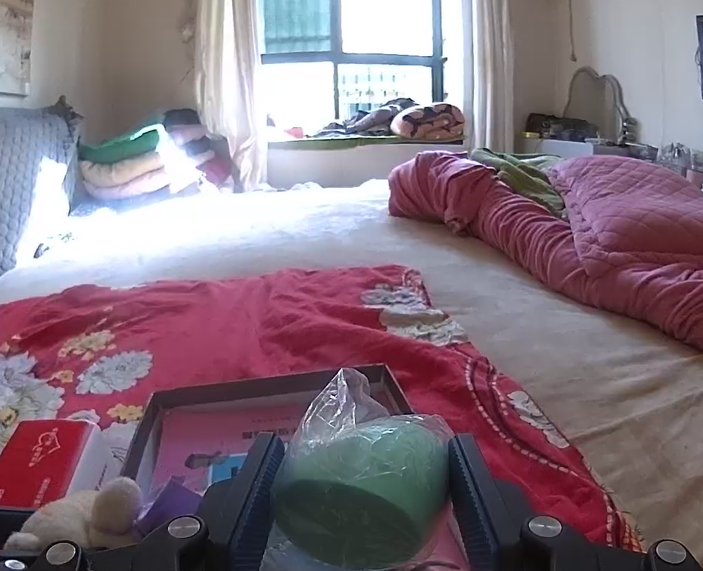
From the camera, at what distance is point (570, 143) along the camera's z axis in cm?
243.2

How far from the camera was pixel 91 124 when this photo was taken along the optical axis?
223.6cm

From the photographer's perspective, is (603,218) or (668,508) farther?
(603,218)

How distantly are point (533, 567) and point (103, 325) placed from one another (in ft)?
2.20

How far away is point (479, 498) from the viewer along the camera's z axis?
8.4cm

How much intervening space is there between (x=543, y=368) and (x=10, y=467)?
0.49 metres

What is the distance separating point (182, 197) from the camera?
1.89 m

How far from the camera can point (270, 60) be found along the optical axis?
3295 millimetres

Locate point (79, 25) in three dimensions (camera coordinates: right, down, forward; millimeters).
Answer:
(-1655, -1636, 1912)

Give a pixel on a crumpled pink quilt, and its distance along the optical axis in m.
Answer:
(694, 265), 0.516 m

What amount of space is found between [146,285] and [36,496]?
583mm

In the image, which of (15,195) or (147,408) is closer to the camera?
(147,408)

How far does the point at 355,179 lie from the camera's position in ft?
9.88

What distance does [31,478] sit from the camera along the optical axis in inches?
7.22

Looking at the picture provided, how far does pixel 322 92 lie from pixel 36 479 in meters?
3.71

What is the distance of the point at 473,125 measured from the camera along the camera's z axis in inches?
115.45

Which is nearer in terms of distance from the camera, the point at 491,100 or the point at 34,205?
the point at 34,205

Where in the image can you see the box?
[266, 388]

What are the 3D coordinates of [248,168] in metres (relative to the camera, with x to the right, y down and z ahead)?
(-0.647, -0.744, 2.622)

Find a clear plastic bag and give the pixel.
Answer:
[360, 501]
